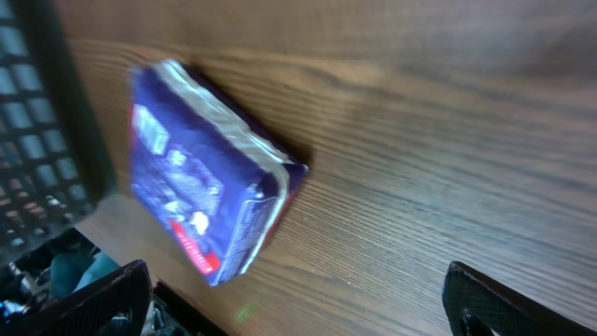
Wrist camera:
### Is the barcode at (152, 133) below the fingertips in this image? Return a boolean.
false

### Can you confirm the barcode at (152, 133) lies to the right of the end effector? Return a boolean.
false

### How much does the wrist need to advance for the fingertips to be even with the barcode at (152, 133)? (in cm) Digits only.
11.8

